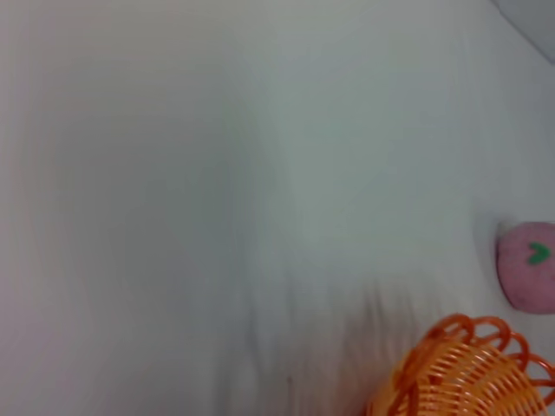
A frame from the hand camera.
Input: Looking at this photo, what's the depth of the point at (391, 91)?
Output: Around 309 mm
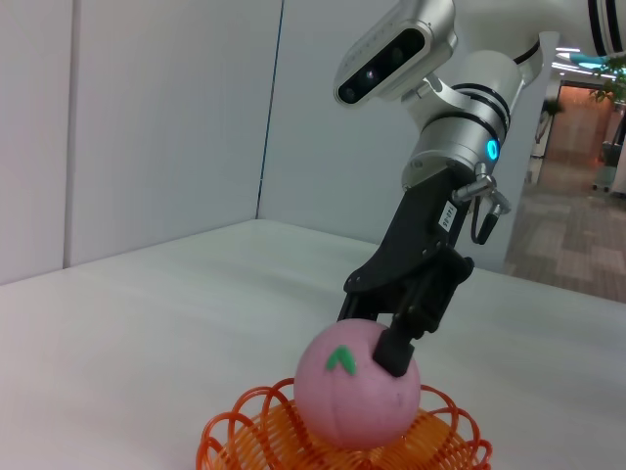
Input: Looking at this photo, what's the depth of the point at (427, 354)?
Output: Around 501 mm
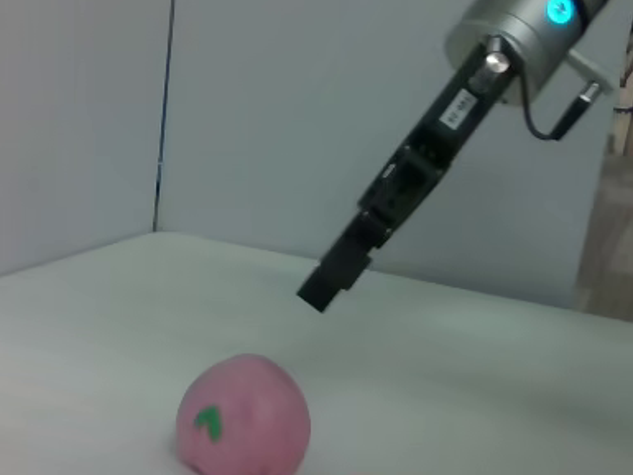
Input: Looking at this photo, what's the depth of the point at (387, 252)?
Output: Around 831 mm
